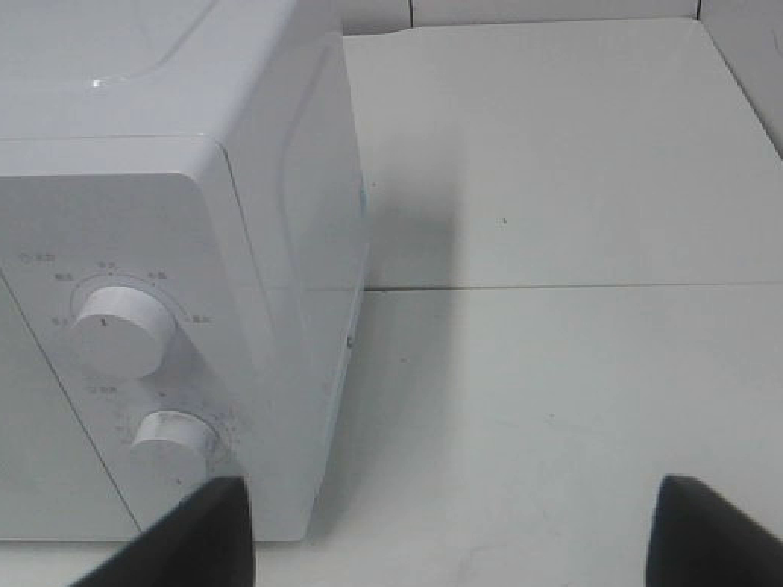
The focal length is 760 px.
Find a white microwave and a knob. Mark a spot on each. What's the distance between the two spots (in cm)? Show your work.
White microwave: at (164, 246), depth ~ 29.7 cm
Knob: at (123, 329), depth ~ 30.4 cm
Difference in the image plane ~ 3.8 cm
Depth difference = 30.4 - 29.7 = 0.7 cm
Straight-line distance = sqrt(difference in the image plane**2 + depth difference**2) = sqrt(3.8**2 + 0.7**2) = 3.9 cm
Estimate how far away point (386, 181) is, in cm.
75.7
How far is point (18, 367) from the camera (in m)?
0.35
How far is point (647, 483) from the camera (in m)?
0.47
